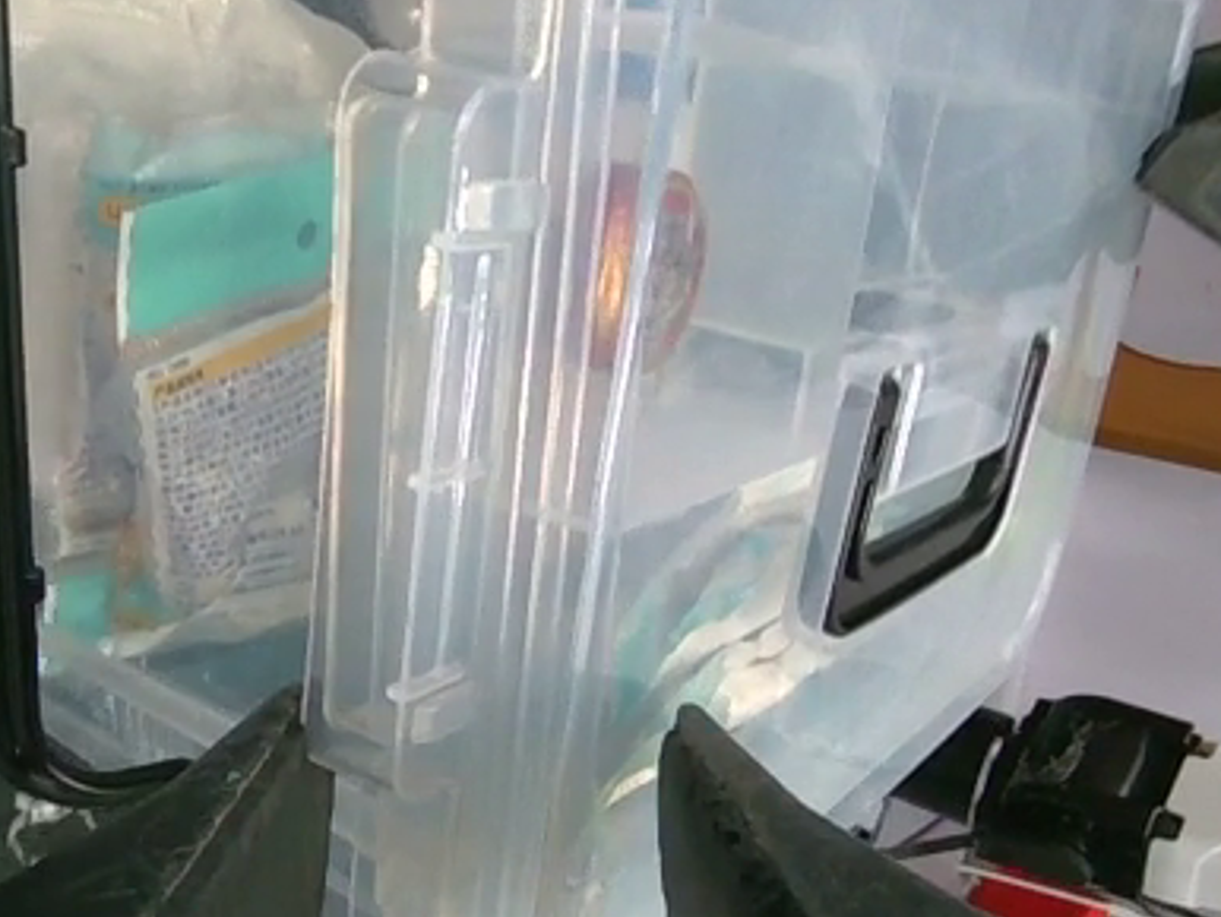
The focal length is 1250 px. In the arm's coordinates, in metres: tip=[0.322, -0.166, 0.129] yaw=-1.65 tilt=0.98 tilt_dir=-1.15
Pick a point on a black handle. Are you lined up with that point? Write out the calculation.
Black handle: at (890, 570)
Where the gripper would land if it went straight down: (490, 722)
Gap right in the picture ≈ 0.098 m
Gap up in the picture ≈ -0.015 m (as if seen from straight overhead; perspective puts the point's pixel above the landing spot)
Picture right, in the arm's axes = (cos(yaw), sin(yaw)) = (cos(-1.65), sin(-1.65)) = (-0.079, -0.997)
Picture up, in the arm's axes = (-sin(yaw), cos(yaw)) = (0.997, -0.079)
Move = gap right × picture right + gap up × picture up = 0.098 × (-0.079, -0.997) + (-0.015) × (0.997, -0.079) = (-0.023, -0.097) m
Goal = tip + move = (0.322, -0.166) + (-0.023, -0.097) = (0.299, -0.263) m
Distance to move = √((-0.023)² + (-0.097)²) = 0.100 m
Lined up (within 0.02 m)? 0.100 ≥ 0.02, so no
